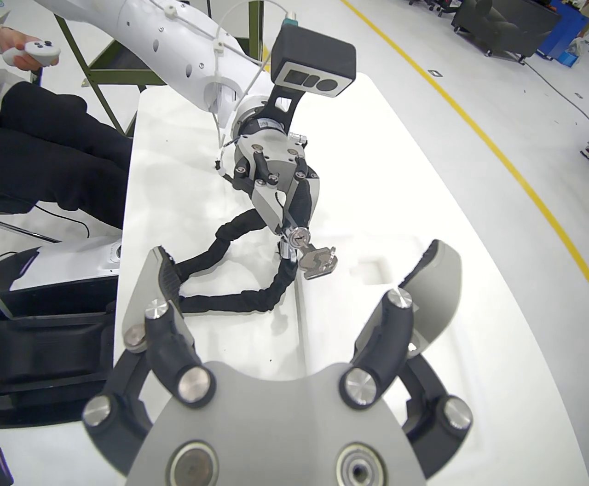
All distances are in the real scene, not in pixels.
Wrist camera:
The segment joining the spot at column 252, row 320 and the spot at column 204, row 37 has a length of 37.1 cm.
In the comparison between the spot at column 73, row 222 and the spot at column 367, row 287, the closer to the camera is the spot at column 367, row 287.
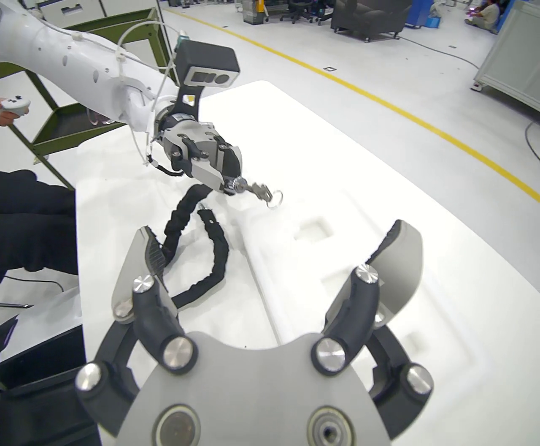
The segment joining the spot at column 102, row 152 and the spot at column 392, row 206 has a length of 66.5 cm.
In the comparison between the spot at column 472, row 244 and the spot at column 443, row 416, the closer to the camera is the spot at column 443, row 416.
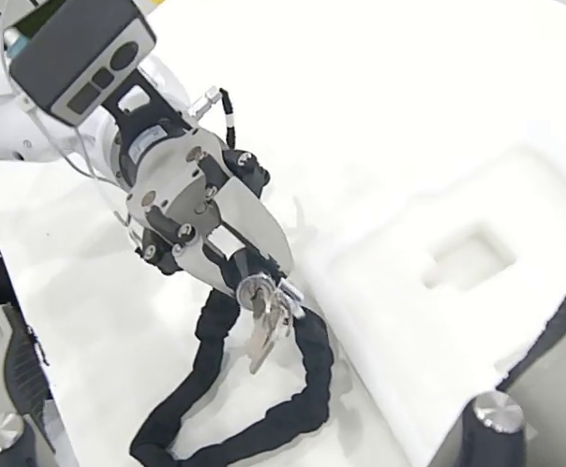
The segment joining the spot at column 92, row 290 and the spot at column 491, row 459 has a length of 45.7 cm.
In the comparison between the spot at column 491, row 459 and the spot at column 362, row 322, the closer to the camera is the spot at column 491, row 459.
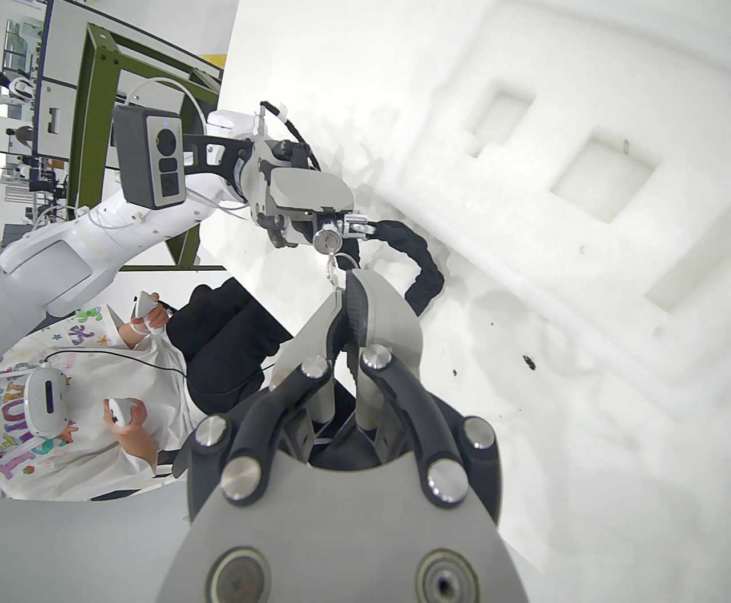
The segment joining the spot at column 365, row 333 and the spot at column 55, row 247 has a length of 48.5 cm.
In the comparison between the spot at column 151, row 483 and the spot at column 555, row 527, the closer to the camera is the spot at column 555, row 527.
